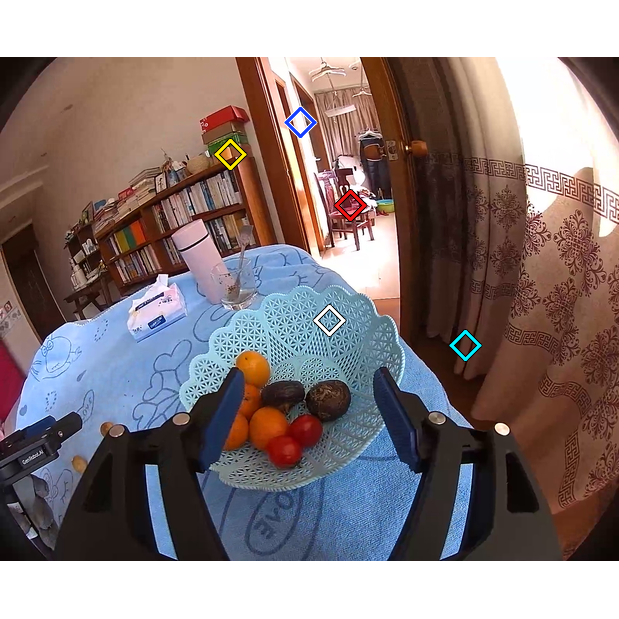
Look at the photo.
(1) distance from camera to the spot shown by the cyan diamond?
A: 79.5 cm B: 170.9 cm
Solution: A
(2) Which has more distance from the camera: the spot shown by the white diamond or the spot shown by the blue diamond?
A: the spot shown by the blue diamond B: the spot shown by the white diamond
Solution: A
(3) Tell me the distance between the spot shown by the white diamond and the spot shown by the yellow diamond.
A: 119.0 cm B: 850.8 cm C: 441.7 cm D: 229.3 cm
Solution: A
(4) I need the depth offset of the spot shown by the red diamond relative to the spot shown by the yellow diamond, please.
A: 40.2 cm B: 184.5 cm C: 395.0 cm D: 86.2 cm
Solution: B
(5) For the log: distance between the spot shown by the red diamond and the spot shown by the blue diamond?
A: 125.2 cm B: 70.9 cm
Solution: A
